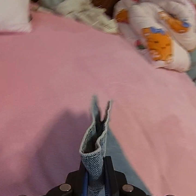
the point at (187,88) camera range:
71.0 cm
depth at the point at (52,73):
24.8 cm
the point at (142,67) or the point at (137,167) nearer camera:
the point at (137,167)
depth of the point at (144,165):
21.0 cm
the point at (172,86) depth estimate:
56.0 cm
the point at (139,166) distance from lens:
20.4 cm
estimated 3D distance, the point at (52,73) to the point at (139,166):
22.2 cm
